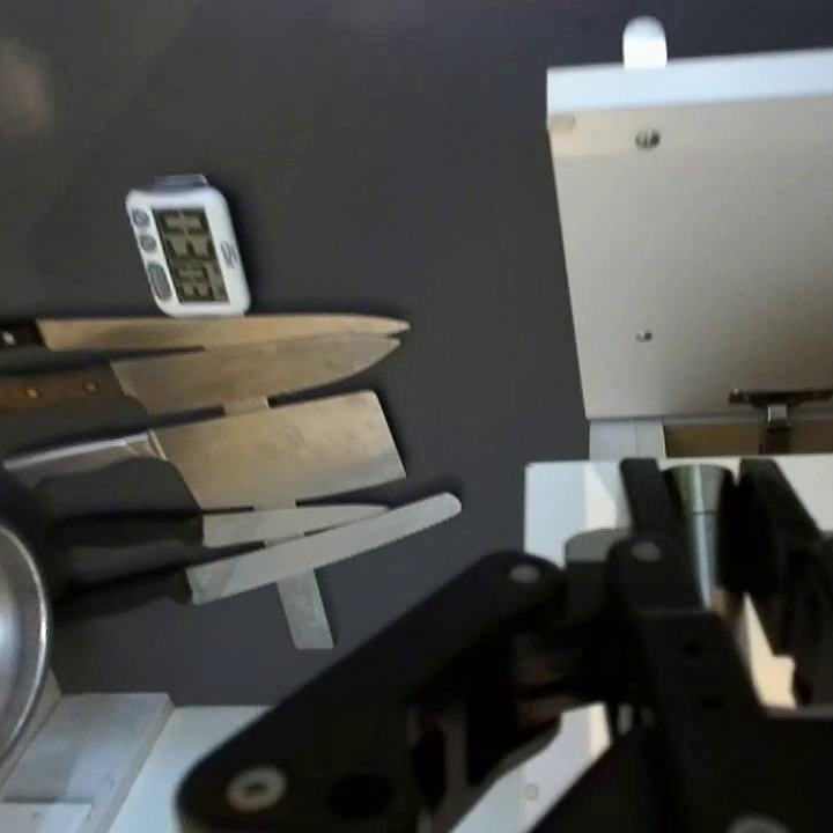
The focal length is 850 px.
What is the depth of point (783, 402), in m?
0.559
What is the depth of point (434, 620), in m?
0.108
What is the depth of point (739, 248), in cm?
39.8
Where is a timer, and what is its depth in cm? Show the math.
Position in the image: (189, 249)
Edges: (168, 178), (210, 316)
Apparent size = √((210 − 168)² + (316 − 178)²) = 144 px
Real size ≈ 8.8 cm
Depth = focal length × real size / apparent size = 850 × 8.8 / 144 = 51.9 cm
